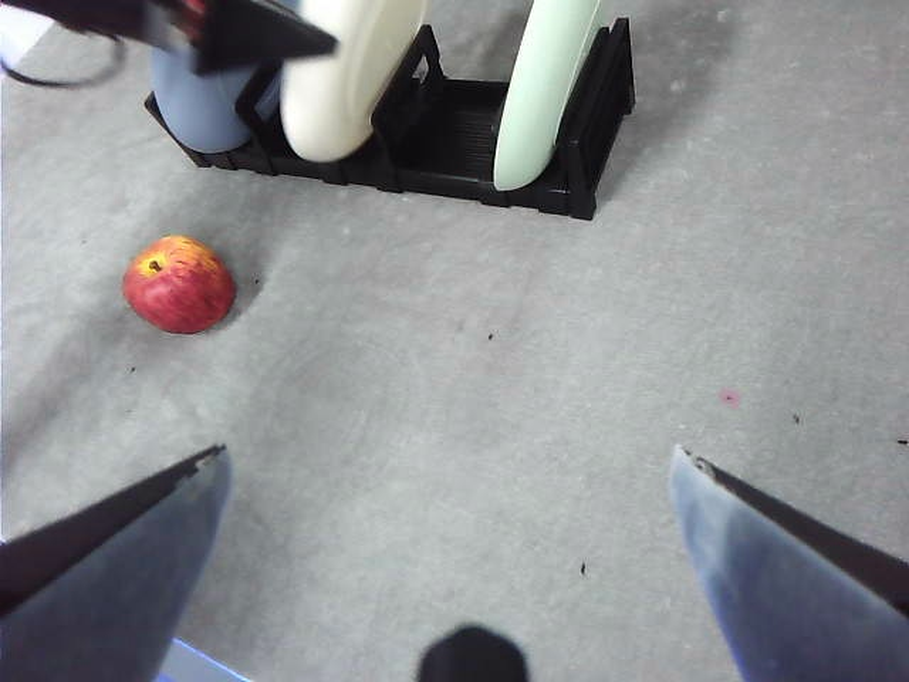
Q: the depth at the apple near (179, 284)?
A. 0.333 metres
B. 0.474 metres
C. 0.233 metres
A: B
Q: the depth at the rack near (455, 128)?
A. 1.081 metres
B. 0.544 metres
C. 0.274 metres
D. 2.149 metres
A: B
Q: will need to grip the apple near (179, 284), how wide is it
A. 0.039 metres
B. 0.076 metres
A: B
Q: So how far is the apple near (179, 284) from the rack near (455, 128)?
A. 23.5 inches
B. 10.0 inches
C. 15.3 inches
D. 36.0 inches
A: B
